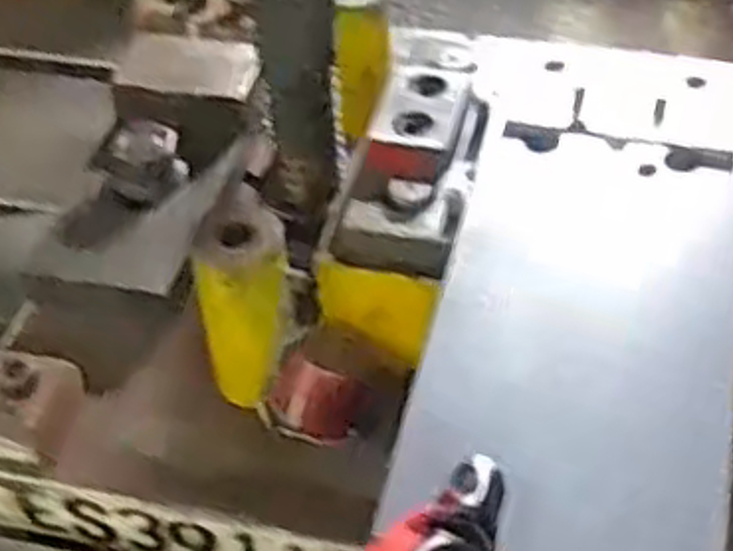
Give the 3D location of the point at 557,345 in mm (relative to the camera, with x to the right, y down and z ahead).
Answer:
(77, 28, 461)

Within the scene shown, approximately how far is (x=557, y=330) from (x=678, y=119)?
0.15m

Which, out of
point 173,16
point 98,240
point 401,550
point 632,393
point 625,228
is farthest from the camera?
point 173,16

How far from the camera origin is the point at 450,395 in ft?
1.45

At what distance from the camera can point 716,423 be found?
0.43m

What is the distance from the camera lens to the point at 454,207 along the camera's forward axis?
50.2 centimetres

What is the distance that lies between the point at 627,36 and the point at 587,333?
3.011 feet

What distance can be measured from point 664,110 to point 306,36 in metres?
0.18

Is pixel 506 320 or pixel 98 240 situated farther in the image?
pixel 98 240

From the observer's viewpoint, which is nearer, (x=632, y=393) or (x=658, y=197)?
(x=632, y=393)

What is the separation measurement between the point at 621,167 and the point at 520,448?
0.16 metres

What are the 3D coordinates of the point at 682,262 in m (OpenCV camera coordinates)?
(0.134, -0.005, 0.483)

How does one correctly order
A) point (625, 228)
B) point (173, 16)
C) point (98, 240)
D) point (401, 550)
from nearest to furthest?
1. point (401, 550)
2. point (625, 228)
3. point (98, 240)
4. point (173, 16)

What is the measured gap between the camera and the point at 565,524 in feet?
1.35

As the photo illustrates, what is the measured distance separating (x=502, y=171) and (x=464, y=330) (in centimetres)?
9.4

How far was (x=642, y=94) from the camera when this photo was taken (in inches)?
22.15

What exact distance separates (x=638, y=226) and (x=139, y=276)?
0.27m

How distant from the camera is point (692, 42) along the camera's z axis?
129.7 cm

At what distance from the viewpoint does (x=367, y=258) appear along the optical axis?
1.672ft

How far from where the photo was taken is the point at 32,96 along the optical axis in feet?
3.22

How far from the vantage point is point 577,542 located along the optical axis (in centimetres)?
40.6

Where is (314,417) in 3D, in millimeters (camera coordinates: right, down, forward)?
(-24, 64, 512)

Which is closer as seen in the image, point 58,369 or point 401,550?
point 401,550
